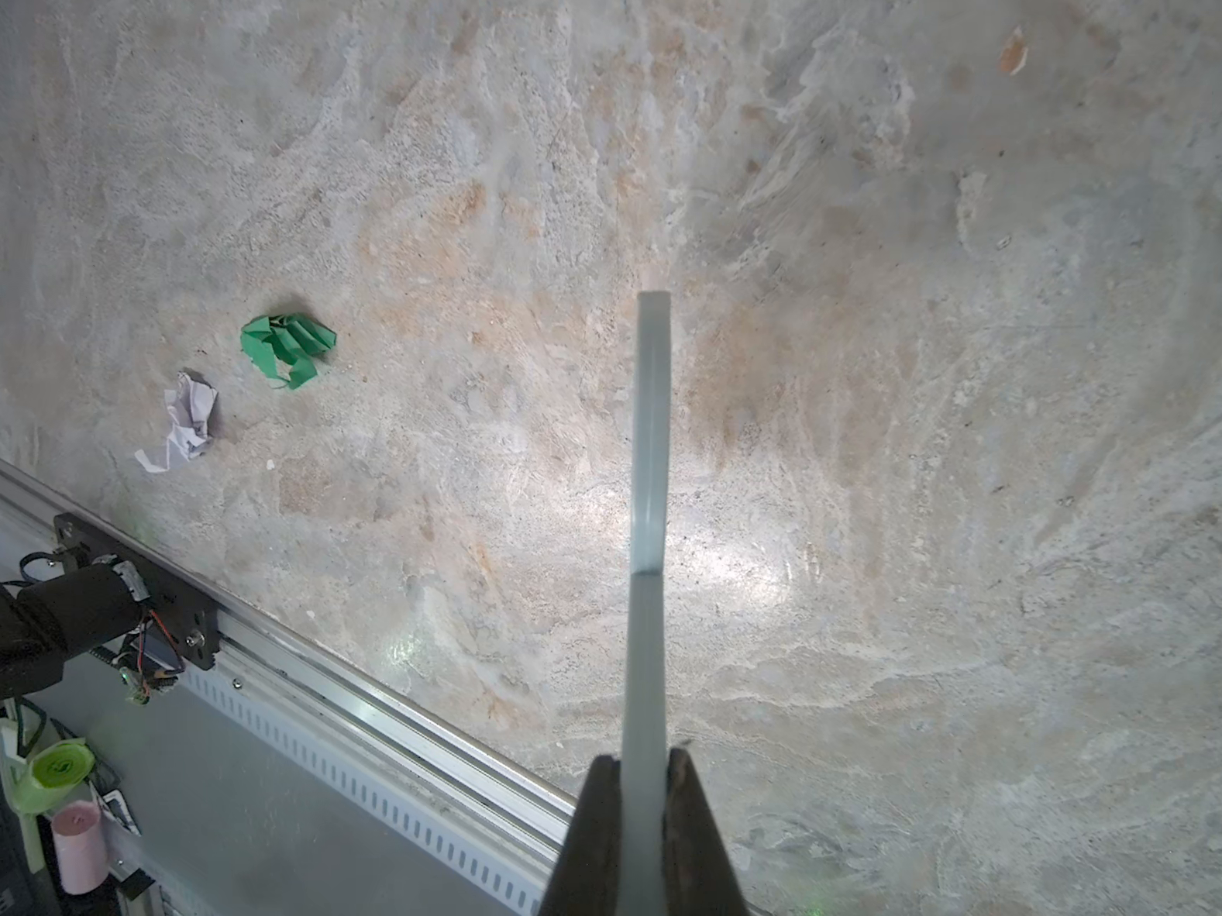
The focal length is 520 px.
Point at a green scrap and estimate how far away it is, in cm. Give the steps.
Location: (289, 339)
Opposite edges: (264, 374), (302, 314)
Span in pixels = √((302 − 264)² + (374 − 314)²) = 71 px
Real span ≈ 4.0 cm
Depth = focal length × real span ÷ span in pixels = 520 × 4.0 ÷ 71 = 29.3 cm
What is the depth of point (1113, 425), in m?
0.191
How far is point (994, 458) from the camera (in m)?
0.207
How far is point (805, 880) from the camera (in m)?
0.299
